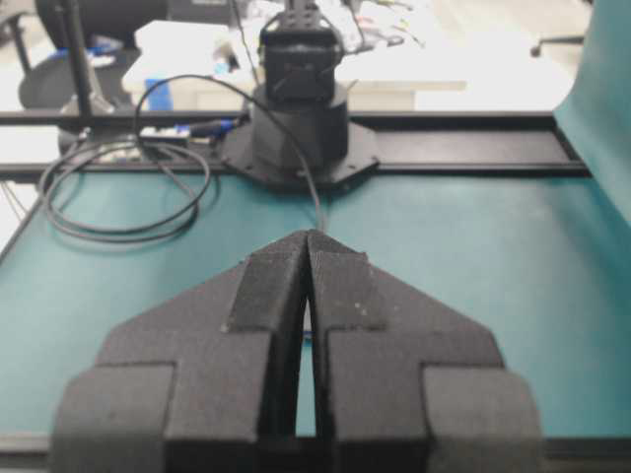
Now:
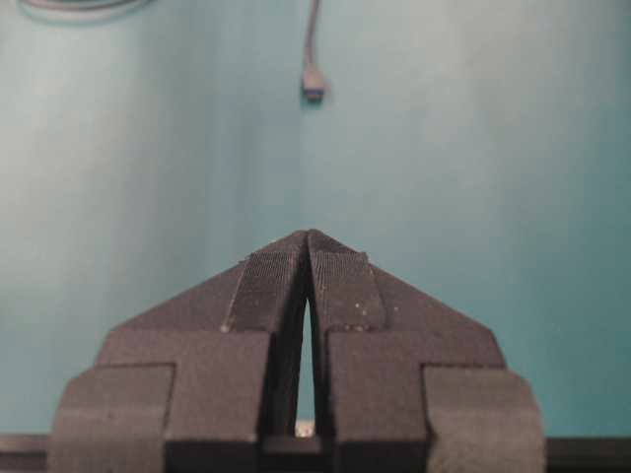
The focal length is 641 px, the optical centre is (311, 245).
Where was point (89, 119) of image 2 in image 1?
[57, 311]
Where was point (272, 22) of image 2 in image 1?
[241, 251]
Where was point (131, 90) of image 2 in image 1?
[103, 290]
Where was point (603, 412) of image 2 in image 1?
out of view
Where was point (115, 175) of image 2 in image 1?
[73, 366]
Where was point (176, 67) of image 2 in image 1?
[149, 276]
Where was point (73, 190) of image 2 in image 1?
[28, 375]
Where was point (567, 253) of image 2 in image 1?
out of view
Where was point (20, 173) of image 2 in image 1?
out of view
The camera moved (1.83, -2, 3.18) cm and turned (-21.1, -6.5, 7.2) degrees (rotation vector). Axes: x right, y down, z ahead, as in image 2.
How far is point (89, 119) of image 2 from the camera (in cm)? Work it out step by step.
Same point in image 1: (57, 311)
Lens distortion: small
With the camera's turn undone = (57, 311) rotated by (21.1, 6.5, -7.2) degrees = (129, 100)
Shift in x = 129 - 89 = 40 px
Pixels from centre = 129 - 311 = -182 px
Depth = (focal length × move right - pixels from centre × move ahead) / shift = (641 × 1.83 - (-182) × 3.18) / 40 = (1173.03 - (-578.76)) / 40 = 1751.79 / 40 = 43.8 cm
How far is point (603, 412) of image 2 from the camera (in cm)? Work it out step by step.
Same point in image 1: out of view, so can't triangulate
Estimated depth ≈ 33.4 cm
